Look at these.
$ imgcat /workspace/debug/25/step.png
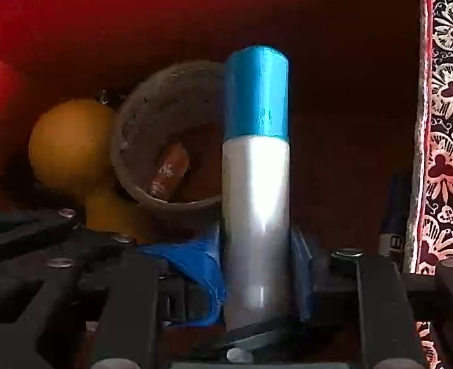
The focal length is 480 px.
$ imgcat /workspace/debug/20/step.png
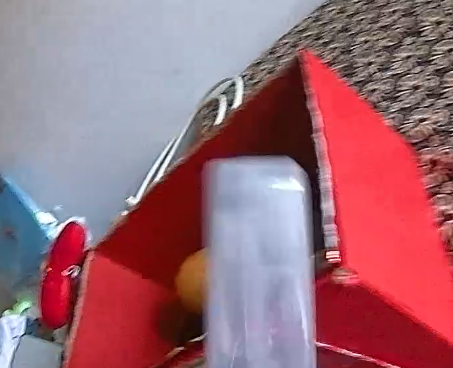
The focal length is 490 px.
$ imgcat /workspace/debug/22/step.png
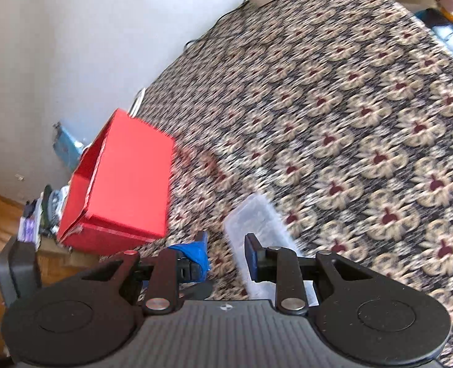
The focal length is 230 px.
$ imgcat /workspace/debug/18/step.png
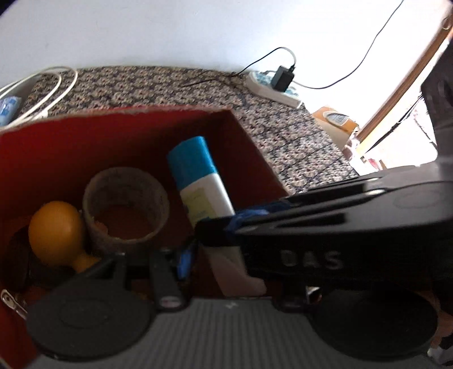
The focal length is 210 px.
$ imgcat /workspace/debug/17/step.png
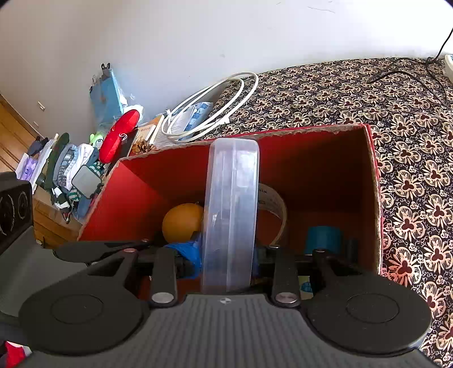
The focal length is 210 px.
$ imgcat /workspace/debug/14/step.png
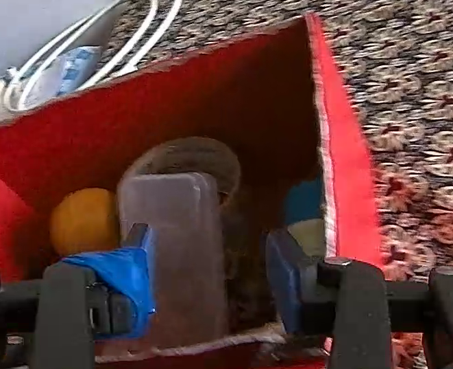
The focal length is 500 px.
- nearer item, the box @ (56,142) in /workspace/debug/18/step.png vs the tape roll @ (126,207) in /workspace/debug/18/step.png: the box
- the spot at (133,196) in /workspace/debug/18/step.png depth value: 21.7cm
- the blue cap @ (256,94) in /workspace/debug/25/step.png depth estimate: 13.6cm
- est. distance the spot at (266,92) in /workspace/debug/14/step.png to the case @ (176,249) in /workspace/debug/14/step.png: 11.2cm
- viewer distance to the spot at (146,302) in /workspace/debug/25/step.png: 8.0cm
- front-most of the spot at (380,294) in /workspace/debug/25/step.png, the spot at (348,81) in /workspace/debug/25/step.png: the spot at (380,294) in /workspace/debug/25/step.png
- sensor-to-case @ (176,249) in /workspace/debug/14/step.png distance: 27.1cm
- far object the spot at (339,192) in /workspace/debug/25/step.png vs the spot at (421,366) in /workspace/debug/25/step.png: the spot at (339,192) in /workspace/debug/25/step.png
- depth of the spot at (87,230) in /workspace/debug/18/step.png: 14.7cm
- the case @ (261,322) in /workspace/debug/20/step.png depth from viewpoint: 10.3cm
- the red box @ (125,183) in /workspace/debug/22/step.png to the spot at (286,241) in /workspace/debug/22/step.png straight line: 27.3cm
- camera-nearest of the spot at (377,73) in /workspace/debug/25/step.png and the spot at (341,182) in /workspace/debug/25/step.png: the spot at (377,73) in /workspace/debug/25/step.png
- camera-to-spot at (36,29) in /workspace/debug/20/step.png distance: 71.5cm
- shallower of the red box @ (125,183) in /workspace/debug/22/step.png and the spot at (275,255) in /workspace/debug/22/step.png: the spot at (275,255) in /workspace/debug/22/step.png
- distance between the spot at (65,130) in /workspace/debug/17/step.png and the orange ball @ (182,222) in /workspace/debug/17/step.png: 162.6cm
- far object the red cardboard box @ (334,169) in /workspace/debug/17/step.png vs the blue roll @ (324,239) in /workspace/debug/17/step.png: the blue roll
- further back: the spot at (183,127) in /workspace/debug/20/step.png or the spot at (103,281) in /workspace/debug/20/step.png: the spot at (183,127) in /workspace/debug/20/step.png
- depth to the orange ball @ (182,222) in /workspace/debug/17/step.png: 21.7cm
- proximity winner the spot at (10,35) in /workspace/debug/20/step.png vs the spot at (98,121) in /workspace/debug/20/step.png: the spot at (10,35) in /workspace/debug/20/step.png
